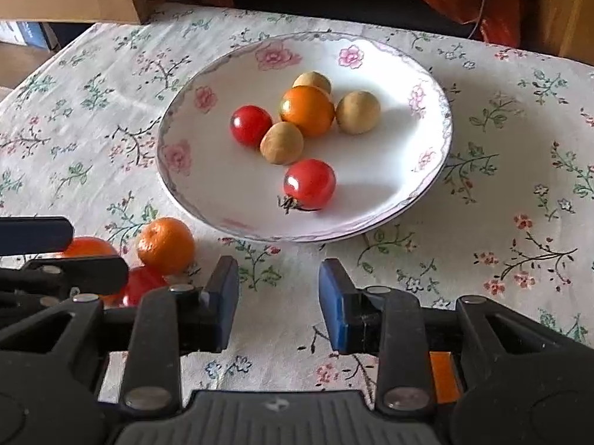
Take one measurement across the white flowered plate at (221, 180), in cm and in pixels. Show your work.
Real size ≈ 18.3 cm
Edges: (157, 137), (451, 137)
Size in the image = 451 − 157 = 294 px
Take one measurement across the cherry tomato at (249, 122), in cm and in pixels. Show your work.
Real size ≈ 2.7 cm
Edges: (238, 142), (259, 107)
Size in the image = √((259 − 238)² + (142 − 107)²) = 41 px
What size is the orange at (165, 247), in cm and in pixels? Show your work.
Real size ≈ 3.0 cm
Edges: (155, 268), (179, 221)
Size in the image = √((179 − 155)² + (268 − 221)²) = 53 px
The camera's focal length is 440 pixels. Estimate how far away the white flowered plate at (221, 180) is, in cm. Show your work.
Distance from the camera = focal length × real size ÷ size in the image = 440 × 18.3 ÷ 294 = 27.4 cm
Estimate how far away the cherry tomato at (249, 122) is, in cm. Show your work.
Distance from the camera = focal length × real size ÷ size in the image = 440 × 2.7 ÷ 41 = 29.0 cm
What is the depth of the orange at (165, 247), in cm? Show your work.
Distance from the camera = focal length × real size ÷ size in the image = 440 × 3.0 ÷ 53 = 24.9 cm
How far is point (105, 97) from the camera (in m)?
0.37
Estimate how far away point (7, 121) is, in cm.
36.5
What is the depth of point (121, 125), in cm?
34.3
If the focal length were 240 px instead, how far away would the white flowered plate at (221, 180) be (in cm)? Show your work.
Distance from the camera = focal length × real size ÷ size in the image = 240 × 18.3 ÷ 294 = 14.9 cm
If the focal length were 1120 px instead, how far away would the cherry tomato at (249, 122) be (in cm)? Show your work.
Distance from the camera = focal length × real size ÷ size in the image = 1120 × 2.7 ÷ 41 = 73.8 cm
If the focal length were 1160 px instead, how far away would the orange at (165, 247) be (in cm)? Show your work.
Distance from the camera = focal length × real size ÷ size in the image = 1160 × 3.0 ÷ 53 = 65.7 cm
